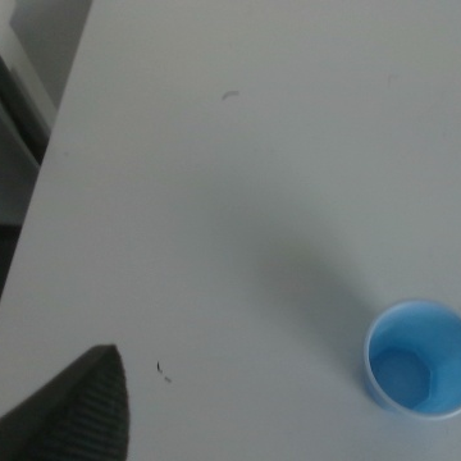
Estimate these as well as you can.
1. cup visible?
yes
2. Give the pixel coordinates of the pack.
I can't tell, because I don't see any pack.
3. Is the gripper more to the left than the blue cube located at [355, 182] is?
I can't spot any blue cube.
